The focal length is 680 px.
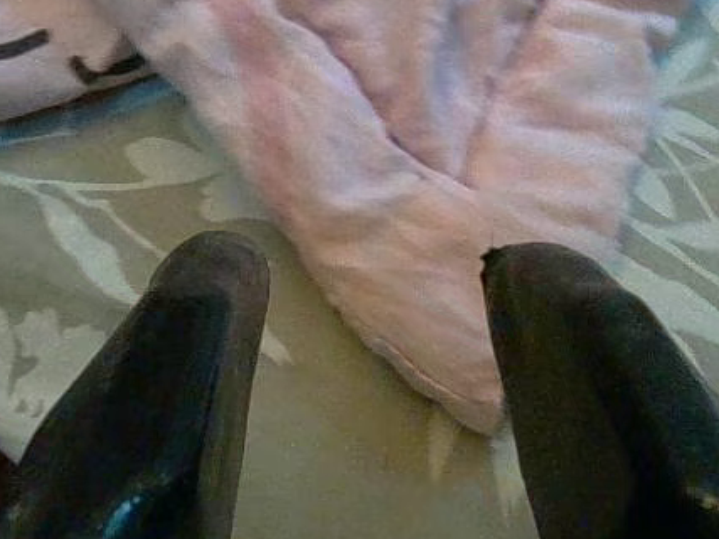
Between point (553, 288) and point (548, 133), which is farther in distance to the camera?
point (548, 133)

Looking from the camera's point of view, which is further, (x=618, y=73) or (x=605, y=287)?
(x=618, y=73)

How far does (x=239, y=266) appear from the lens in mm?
90

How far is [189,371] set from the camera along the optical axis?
0.065 metres

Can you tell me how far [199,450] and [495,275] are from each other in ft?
0.200

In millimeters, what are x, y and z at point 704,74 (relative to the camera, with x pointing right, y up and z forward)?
(98, 55, 190)

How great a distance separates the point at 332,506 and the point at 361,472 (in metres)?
0.010

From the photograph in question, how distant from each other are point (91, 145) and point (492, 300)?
0.364ft

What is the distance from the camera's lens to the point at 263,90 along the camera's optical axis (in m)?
0.148

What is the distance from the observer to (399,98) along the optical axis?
0.152 m

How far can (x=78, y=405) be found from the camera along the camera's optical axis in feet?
0.206

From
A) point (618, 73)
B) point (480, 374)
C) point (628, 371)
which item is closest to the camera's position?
point (628, 371)

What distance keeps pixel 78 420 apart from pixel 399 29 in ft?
0.391

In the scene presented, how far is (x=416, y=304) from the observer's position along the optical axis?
5.68 inches

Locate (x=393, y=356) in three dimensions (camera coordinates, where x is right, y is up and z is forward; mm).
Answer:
(7, -19, 148)

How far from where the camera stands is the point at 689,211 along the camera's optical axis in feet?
0.577

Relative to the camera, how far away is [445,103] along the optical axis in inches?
6.08

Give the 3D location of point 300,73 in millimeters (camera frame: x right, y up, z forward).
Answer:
(-13, 44, 149)

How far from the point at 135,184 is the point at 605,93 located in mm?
119

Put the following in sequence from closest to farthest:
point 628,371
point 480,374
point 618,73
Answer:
point 628,371
point 480,374
point 618,73

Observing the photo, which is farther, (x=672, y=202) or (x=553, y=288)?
(x=672, y=202)

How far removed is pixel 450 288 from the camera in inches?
5.68
